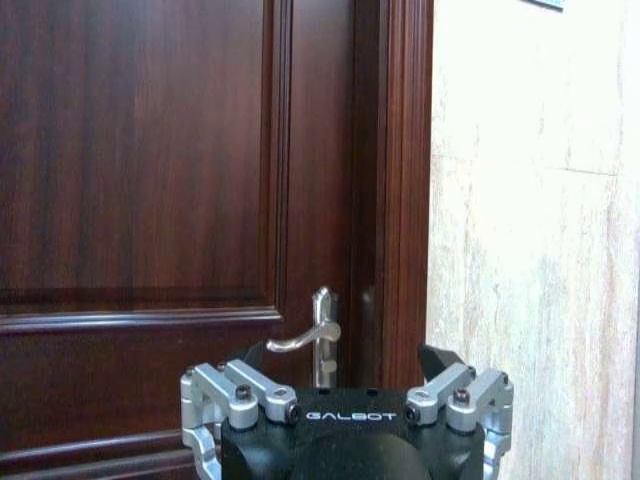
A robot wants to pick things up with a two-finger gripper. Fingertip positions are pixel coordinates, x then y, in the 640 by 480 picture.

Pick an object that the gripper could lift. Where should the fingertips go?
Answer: [[292, 358], [295, 317]]

